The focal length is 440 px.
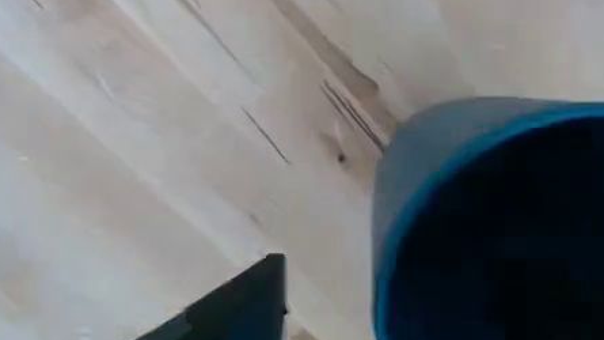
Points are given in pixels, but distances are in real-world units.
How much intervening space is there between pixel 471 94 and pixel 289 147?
0.251ft

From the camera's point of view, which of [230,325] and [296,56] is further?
[296,56]

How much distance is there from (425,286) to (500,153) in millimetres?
70

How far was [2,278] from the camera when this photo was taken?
20.6cm

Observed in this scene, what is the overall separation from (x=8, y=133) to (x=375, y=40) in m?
0.149

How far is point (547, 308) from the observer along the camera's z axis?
0.075 metres

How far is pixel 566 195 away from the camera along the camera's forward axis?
5.91 inches

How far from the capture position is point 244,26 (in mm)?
173

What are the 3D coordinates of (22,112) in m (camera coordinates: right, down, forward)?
(-0.108, -0.022, 0.186)

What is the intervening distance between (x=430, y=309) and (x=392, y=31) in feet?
0.339

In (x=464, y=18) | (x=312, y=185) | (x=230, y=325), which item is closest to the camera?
(x=230, y=325)

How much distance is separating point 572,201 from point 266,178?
4.64 inches

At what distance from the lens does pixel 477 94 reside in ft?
0.569

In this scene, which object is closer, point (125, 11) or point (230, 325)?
point (230, 325)

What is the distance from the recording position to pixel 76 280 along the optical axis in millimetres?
205

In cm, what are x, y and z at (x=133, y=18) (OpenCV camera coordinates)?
(-6.1, -5.6, 17.5)

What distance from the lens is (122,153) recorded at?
18.9 centimetres

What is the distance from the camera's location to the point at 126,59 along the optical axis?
17.9cm

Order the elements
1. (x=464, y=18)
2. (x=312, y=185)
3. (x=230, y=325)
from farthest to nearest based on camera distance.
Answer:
1. (x=312, y=185)
2. (x=464, y=18)
3. (x=230, y=325)

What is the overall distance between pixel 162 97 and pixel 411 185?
0.409 feet

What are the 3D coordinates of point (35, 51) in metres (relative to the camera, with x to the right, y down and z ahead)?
(-0.099, -0.044, 0.180)

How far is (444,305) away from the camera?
0.136 m
